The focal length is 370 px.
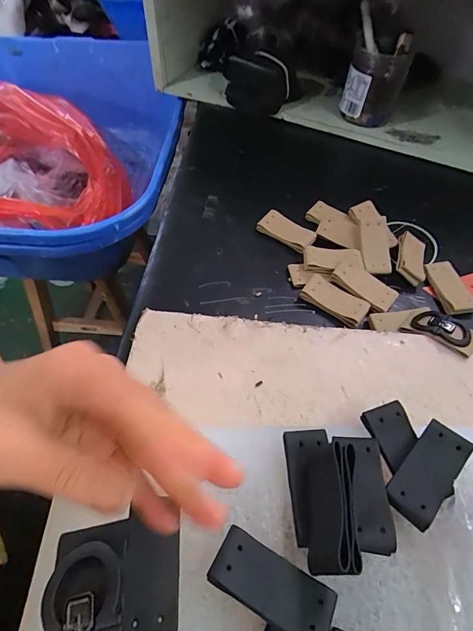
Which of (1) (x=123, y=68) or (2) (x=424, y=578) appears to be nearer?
(2) (x=424, y=578)

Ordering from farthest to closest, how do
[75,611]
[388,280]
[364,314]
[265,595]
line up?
[388,280] > [364,314] > [265,595] > [75,611]

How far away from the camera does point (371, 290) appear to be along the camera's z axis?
14.20 inches

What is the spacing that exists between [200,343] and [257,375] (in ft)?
0.177

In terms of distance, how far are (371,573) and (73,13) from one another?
2.694 m

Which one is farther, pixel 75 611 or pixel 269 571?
pixel 269 571

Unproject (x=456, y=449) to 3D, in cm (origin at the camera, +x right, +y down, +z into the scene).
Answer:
(13.3, 8.1, 22.0)

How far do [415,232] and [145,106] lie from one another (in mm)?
657

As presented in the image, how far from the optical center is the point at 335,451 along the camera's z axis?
19.9 cm

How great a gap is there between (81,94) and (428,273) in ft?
2.812

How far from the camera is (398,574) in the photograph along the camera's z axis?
7.74 inches

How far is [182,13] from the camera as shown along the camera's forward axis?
23.82 inches

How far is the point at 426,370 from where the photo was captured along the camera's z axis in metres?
0.298

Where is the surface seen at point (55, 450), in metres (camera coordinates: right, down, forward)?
(-0.073, 0.054, 0.147)

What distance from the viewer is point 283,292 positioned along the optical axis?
0.371m

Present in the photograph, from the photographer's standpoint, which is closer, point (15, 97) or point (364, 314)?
point (364, 314)

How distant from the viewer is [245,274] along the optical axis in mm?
381

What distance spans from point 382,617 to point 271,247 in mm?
321

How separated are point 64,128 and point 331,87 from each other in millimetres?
466

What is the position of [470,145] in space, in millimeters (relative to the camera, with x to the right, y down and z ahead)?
(367, -268, 575)

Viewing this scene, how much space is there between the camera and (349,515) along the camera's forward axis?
0.583ft

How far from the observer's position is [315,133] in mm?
575

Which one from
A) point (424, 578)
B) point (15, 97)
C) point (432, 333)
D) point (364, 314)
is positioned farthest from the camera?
point (15, 97)
